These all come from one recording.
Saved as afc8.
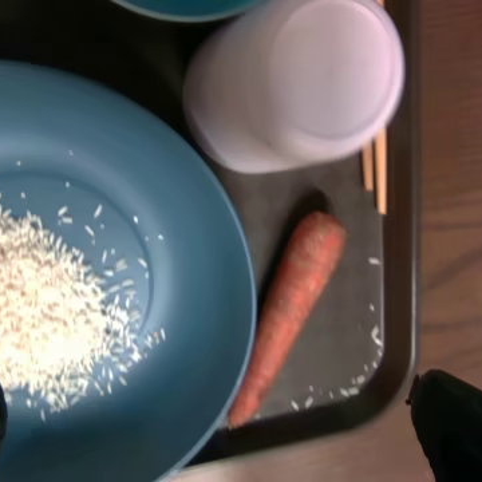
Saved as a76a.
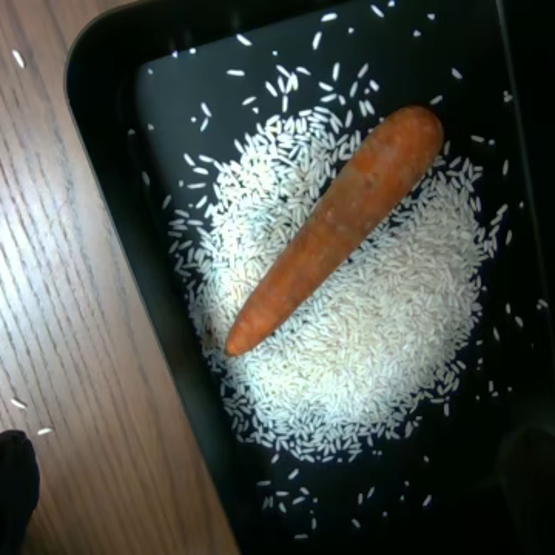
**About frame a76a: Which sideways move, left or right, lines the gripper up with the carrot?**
right

